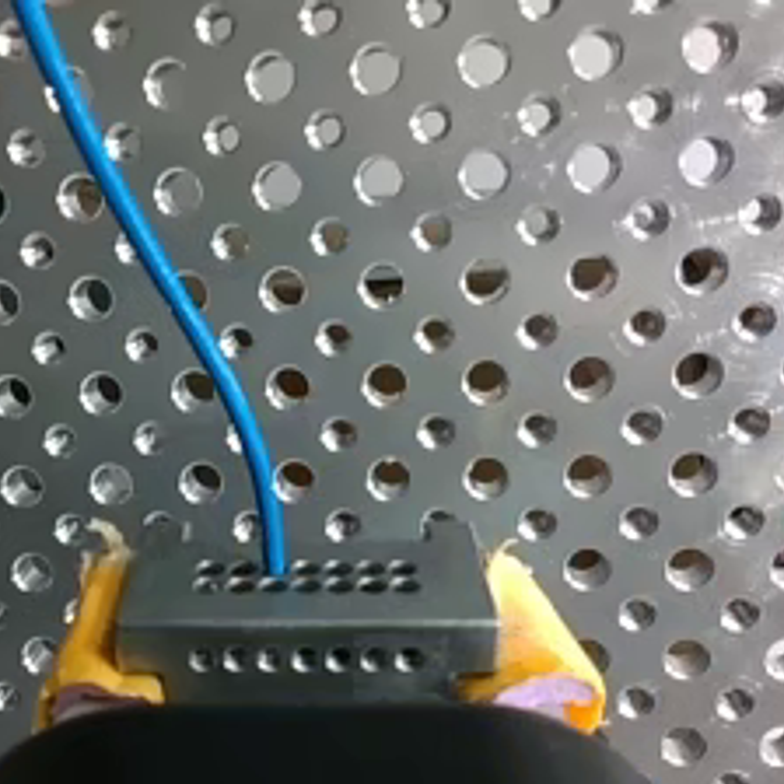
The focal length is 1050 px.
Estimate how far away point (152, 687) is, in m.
0.124
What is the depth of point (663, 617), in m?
0.220
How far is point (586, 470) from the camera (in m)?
0.219
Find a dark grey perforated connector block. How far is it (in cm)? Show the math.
Location: (369, 628)
Opposite edges: (120, 614), (495, 614)
Apparent size = 495 − 120 = 375 px
Physical size ≈ 4.3 cm
Distance from the camera = focal length × physical size / apparent size = 1050 × 4.3 / 375 = 12.0 cm
